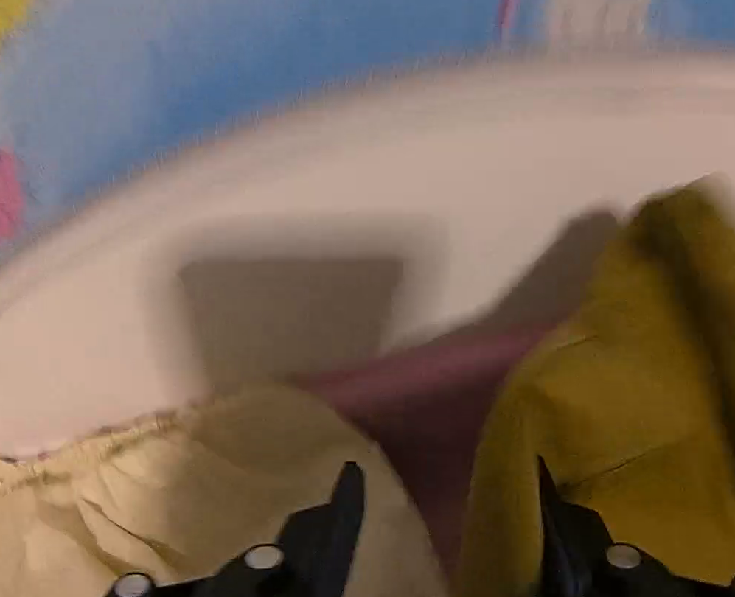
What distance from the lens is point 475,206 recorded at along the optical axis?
6.73 inches

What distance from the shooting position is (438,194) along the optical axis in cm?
16.6

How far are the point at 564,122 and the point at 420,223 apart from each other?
2.67 inches

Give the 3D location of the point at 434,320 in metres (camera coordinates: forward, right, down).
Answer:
(0.210, 0.031, 0.010)

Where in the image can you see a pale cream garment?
[144,515]

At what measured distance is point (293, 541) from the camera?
0.079 metres

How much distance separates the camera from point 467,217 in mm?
174

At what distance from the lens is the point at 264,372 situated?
8.53 inches

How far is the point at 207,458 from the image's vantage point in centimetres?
21.4

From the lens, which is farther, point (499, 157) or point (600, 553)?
point (499, 157)

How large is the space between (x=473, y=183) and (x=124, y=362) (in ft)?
0.580

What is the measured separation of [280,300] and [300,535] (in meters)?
0.120

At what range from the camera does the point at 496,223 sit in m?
0.177

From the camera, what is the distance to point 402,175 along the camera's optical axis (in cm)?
15.9

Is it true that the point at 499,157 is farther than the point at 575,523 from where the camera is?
Yes

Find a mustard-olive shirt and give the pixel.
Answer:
[719,412]

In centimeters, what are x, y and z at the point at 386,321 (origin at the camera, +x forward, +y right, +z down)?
(20.6, 0.9, 1.1)

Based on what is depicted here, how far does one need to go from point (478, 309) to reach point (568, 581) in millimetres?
155

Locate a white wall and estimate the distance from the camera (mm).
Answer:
(439, 176), 161 mm

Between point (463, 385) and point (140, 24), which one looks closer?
point (140, 24)
